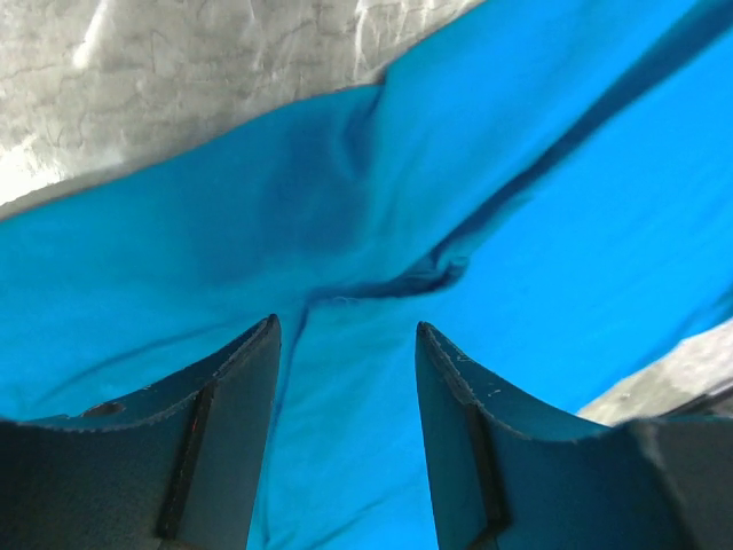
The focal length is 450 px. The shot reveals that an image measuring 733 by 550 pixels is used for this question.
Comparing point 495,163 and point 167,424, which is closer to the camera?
point 167,424

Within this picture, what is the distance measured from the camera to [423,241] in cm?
19.9

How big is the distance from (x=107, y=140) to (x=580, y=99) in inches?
7.51

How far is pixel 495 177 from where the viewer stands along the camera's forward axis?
201mm

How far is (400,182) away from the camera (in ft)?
0.583

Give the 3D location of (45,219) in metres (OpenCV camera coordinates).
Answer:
(-0.096, -0.017, 0.133)

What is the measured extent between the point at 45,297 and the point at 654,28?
26.2cm

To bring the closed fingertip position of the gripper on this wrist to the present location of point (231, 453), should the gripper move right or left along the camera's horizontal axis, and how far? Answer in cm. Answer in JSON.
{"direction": "left", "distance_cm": 2.3}

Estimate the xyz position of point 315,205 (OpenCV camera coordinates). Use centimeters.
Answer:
(-1.9, -2.7, 16.9)

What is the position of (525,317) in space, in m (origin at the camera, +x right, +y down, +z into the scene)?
(0.098, 0.024, 0.272)

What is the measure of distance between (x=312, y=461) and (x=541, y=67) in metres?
0.224

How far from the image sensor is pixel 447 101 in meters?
0.166

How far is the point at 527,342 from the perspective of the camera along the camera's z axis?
28.8 centimetres

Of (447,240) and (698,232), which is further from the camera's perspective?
(698,232)

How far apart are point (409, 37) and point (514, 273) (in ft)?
0.454

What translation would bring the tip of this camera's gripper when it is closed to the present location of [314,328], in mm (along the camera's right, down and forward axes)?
(-17, 5, 51)

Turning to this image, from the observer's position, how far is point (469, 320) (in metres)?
0.249

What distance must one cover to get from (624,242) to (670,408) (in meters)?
0.329

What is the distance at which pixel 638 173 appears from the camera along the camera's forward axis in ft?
0.816

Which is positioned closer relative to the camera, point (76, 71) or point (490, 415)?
point (490, 415)

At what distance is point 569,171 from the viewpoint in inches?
8.79

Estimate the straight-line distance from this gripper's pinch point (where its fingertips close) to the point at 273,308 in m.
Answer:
0.049

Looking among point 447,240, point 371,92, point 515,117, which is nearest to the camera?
point 371,92

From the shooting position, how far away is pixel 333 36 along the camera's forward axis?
14.4 cm

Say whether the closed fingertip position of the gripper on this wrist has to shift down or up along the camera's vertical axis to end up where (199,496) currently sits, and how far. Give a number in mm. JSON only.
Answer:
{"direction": "down", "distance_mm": 21}

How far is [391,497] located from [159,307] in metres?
0.228

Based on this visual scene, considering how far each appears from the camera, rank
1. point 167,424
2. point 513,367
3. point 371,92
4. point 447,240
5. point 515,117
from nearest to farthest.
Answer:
point 167,424
point 371,92
point 515,117
point 447,240
point 513,367
